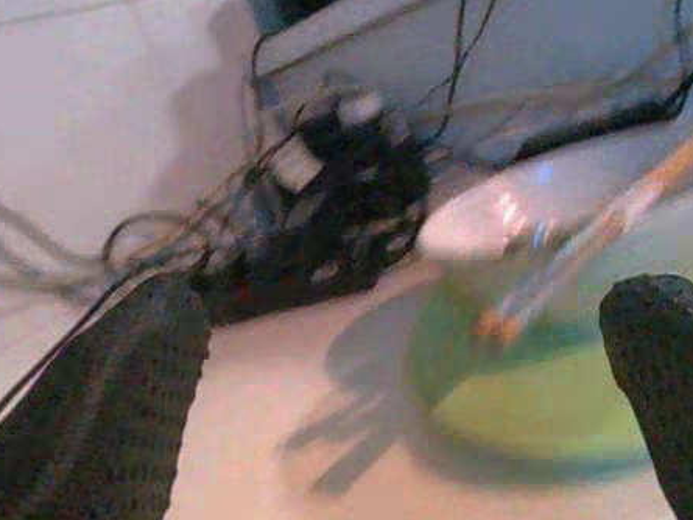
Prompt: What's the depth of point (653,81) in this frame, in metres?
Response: 0.565 metres

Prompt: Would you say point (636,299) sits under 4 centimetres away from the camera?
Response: nope

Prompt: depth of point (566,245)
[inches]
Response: 8.8 inches

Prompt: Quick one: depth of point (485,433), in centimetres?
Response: 25.7 centimetres

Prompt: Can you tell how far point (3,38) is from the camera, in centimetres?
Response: 62.3 centimetres

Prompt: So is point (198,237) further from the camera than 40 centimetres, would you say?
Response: yep

